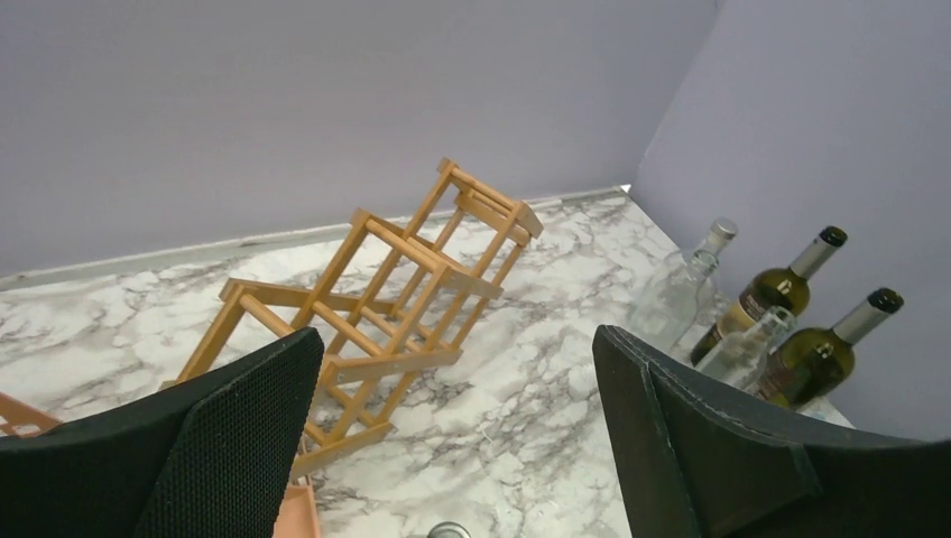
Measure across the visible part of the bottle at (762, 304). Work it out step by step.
Real size ≈ 23.9 cm
Edges: (689, 355), (822, 264)
Size in the image = √((822 - 689)² + (355 - 264)²) = 161 px
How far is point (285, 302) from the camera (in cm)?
48.1
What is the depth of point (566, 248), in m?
0.923
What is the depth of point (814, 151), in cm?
78.3
